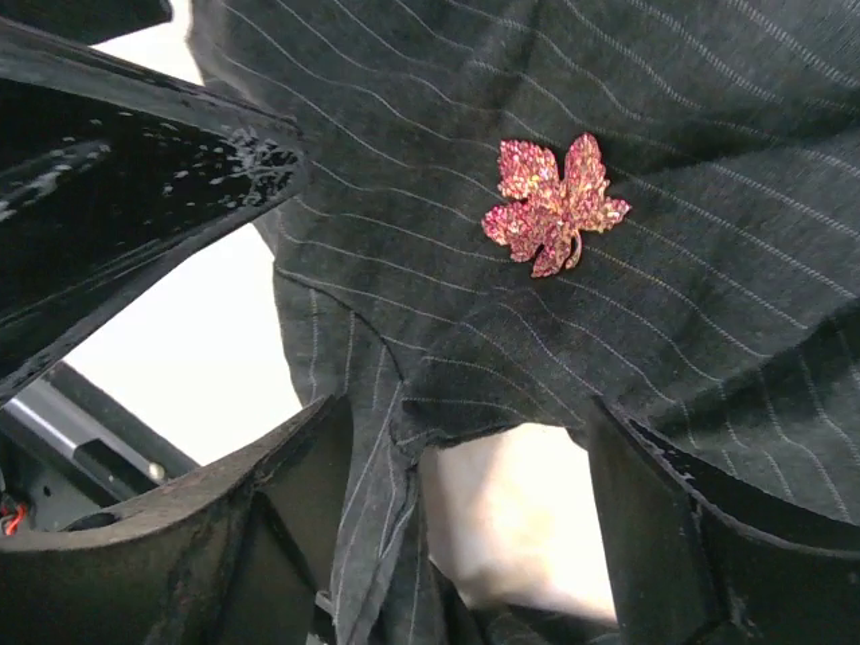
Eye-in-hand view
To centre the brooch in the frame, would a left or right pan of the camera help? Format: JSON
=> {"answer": "right"}
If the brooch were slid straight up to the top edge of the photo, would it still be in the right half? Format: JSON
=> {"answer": "yes"}
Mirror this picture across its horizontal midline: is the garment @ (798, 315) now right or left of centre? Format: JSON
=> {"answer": "right"}
